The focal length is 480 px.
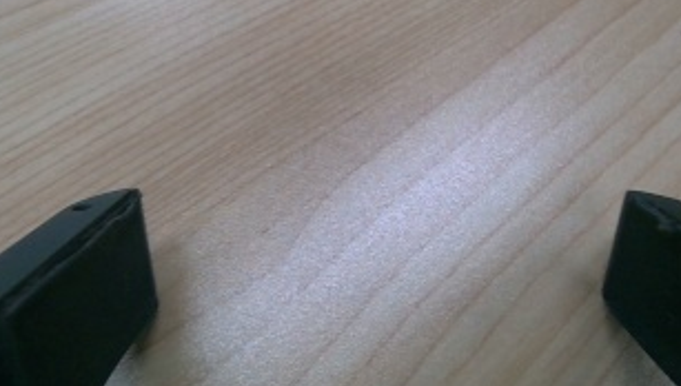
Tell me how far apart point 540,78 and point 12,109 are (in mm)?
129

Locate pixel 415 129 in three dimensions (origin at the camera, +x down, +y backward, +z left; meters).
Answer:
(-0.015, -0.114, -0.018)

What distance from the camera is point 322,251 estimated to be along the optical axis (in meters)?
0.101

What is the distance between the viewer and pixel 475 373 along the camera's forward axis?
0.090 meters

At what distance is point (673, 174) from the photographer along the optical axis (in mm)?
109

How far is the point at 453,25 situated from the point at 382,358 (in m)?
0.087

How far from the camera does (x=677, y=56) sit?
124 mm

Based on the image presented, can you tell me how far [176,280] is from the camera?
0.098 meters

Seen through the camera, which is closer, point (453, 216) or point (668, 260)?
point (668, 260)

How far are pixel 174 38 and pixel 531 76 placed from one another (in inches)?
3.59

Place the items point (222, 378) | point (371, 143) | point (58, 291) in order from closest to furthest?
point (58, 291) < point (222, 378) < point (371, 143)

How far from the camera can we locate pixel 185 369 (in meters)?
0.091

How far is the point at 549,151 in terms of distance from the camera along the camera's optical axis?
0.366 ft

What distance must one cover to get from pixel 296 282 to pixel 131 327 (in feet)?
0.104

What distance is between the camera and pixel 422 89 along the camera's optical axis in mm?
119

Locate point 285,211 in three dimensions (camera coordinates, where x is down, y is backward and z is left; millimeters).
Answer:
(4, -105, 12)

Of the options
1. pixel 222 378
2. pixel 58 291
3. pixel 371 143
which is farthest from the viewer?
pixel 371 143

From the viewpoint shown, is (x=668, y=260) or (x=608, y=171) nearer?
(x=668, y=260)

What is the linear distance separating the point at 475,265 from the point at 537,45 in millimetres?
63

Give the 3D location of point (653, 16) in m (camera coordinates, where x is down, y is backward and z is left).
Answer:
(-0.048, -0.130, -0.084)

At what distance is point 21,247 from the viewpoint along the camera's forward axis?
2.62 inches

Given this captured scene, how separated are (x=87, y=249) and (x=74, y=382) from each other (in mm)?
19
